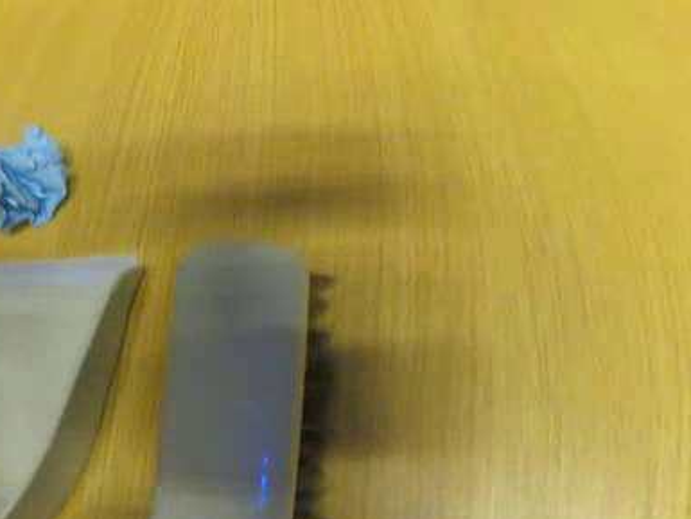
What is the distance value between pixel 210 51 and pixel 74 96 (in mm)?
74

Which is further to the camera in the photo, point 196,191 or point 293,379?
point 196,191

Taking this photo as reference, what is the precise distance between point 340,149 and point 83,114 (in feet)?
0.421

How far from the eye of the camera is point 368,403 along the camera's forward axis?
184 millimetres

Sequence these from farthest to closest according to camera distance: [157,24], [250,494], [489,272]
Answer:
[157,24], [489,272], [250,494]

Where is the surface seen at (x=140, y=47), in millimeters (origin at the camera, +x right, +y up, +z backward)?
(-97, 135, -279)

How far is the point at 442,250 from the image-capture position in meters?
0.211

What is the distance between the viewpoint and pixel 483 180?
0.226m

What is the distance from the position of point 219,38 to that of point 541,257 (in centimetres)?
19.4

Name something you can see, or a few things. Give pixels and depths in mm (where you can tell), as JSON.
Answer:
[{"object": "desktop", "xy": [607, 279], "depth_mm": 204}, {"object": "broom", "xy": [221, 458]}]

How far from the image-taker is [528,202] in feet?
0.724

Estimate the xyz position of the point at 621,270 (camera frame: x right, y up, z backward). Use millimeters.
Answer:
(108, 2, -206)

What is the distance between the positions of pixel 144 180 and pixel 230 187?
0.128ft

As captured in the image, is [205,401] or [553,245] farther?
[553,245]

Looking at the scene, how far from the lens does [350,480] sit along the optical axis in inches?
6.75

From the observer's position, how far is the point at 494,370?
0.188 meters

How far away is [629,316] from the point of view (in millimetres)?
197

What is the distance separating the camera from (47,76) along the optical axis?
278mm
